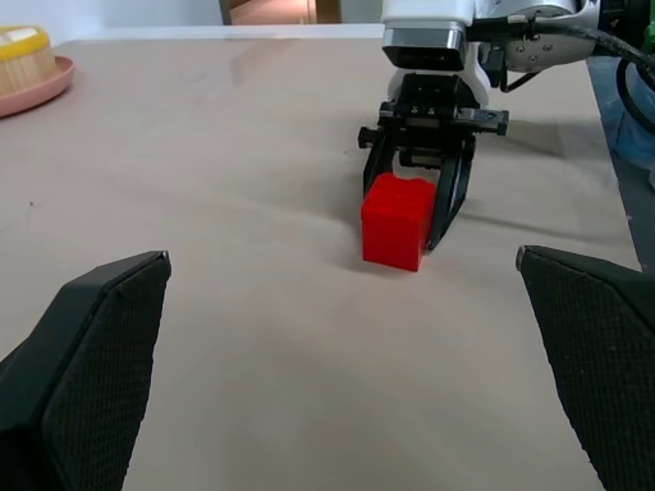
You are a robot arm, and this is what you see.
**What distance is the red cube near [399, 221] from the camera at, in centimetres?**
25.3 cm

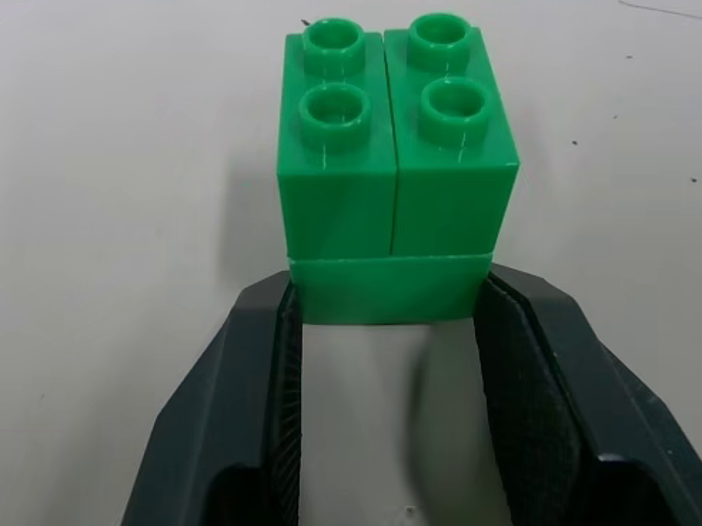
**What distance is the point at [343, 355] from the camera at, in centimetres?**
9.6 cm

